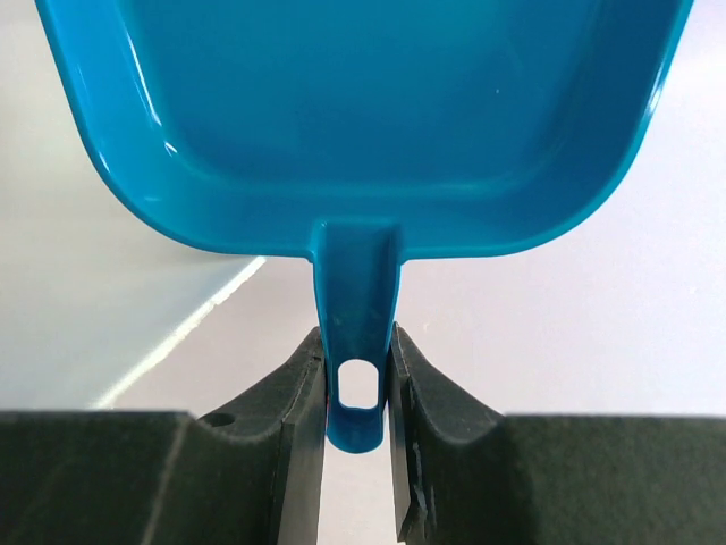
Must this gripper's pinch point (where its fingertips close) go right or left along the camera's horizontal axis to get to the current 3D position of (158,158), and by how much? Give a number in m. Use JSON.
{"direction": "left", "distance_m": 0.049}

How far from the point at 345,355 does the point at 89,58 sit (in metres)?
0.088

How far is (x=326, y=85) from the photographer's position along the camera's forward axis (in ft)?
0.349

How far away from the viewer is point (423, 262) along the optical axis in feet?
0.845

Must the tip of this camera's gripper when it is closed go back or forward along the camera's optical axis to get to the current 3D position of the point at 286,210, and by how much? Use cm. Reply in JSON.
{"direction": "back", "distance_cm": 3.7}

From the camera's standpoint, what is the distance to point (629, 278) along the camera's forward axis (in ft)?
0.769

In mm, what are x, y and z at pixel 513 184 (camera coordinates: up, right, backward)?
(24, 39, -114)

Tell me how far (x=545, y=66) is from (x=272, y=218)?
0.241 feet

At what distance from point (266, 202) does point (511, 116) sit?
0.065m

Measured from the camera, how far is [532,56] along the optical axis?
10.2 centimetres

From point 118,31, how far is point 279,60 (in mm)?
35

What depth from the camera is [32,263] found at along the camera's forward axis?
0.328 metres

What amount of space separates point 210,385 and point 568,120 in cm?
28.8

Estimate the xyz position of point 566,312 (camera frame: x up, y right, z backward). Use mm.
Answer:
(-20, 113, -247)

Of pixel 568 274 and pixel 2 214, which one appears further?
pixel 2 214

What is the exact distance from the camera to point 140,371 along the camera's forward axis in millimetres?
330

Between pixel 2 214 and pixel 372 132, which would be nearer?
pixel 372 132

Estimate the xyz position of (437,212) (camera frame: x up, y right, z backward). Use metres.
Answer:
(0.016, 0.018, -0.111)

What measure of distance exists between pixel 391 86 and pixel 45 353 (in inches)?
14.46

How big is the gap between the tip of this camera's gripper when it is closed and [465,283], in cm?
12.3

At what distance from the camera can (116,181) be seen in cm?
9.5

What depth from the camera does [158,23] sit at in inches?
3.91

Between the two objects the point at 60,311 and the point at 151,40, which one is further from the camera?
the point at 60,311

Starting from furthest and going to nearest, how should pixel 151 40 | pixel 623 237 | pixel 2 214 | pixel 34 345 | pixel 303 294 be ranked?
pixel 34 345 > pixel 2 214 > pixel 303 294 > pixel 623 237 > pixel 151 40

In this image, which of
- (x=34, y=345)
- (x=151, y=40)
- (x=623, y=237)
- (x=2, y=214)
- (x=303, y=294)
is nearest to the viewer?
(x=151, y=40)

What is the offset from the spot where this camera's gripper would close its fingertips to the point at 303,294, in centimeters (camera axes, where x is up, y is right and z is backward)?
(0.8, -3.7, -13.3)

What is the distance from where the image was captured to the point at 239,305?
295 millimetres
